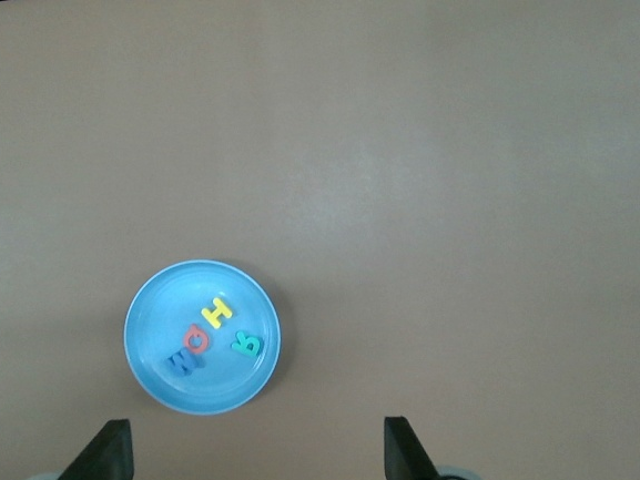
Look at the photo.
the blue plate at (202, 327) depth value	55.6 cm
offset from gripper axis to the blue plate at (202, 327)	left: 9.5 cm / down: 6.3 cm
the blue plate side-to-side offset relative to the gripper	left: 9.5 cm
